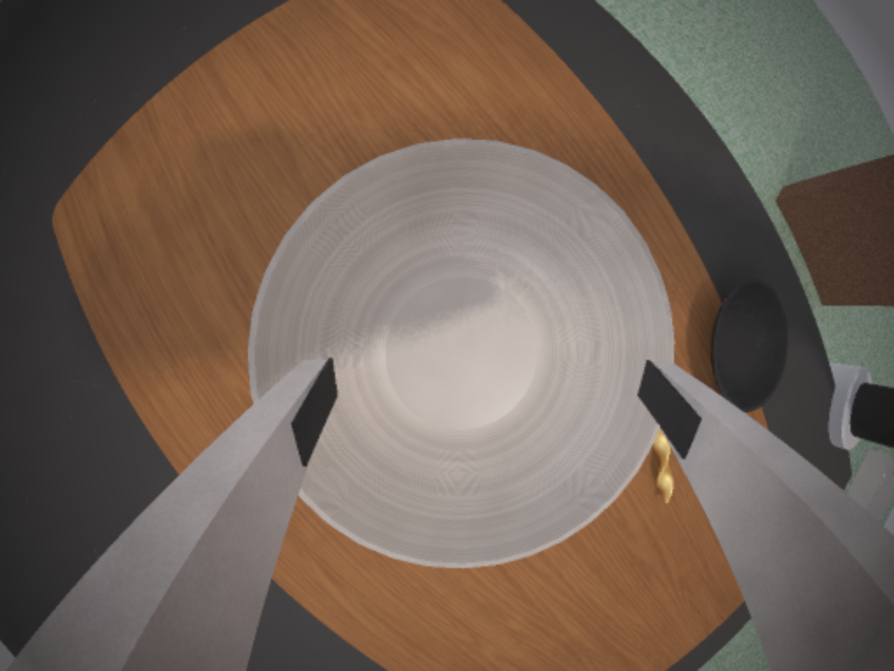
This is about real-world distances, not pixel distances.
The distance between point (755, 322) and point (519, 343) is 190mm.
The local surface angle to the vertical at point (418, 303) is 89°.
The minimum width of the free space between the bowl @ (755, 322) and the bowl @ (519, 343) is 69mm.
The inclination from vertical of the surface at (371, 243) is 43°.
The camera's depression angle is 83°.
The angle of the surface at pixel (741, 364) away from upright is 89°.
